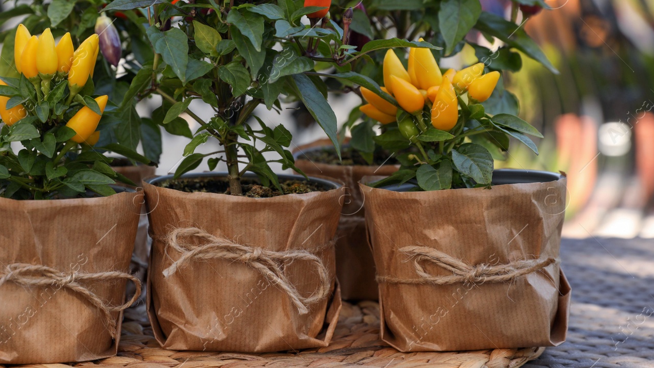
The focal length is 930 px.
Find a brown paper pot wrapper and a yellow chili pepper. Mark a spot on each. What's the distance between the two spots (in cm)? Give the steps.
Brown paper pot wrapper: at (30, 244), depth ≈ 52.6 cm
Yellow chili pepper: at (82, 65), depth ≈ 54.1 cm
Gap across the image ≈ 10.5 cm
Depth gap = 54.1 - 52.6 = 1.5 cm
Total distance = sqrt(gap across the image^2 + depth gap^2) = sqrt(10.5^2 + 1.5^2) = 10.6 cm
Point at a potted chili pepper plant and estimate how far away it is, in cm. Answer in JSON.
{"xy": [239, 136], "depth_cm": 57.0}
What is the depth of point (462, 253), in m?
0.54
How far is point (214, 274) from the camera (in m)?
0.55
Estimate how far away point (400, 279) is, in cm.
56.0
